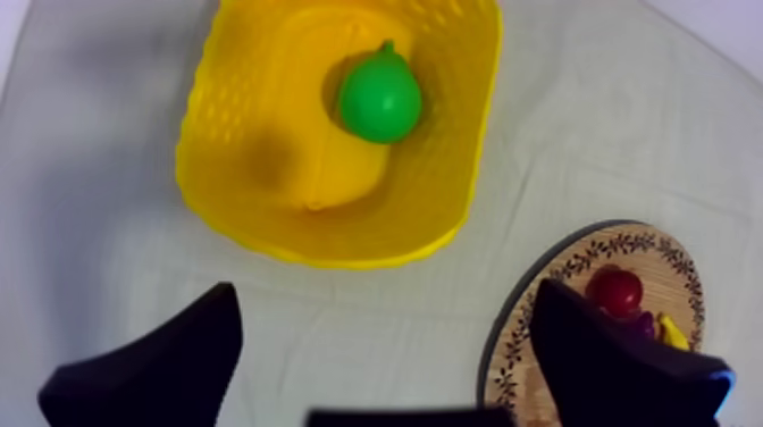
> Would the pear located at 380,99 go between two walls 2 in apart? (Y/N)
N.
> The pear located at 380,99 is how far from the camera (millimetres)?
I'd say 322 mm.
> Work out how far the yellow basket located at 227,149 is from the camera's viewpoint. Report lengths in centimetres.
Close to 31.8 cm.
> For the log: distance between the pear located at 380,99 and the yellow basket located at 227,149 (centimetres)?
Best guess: 12.2 cm.
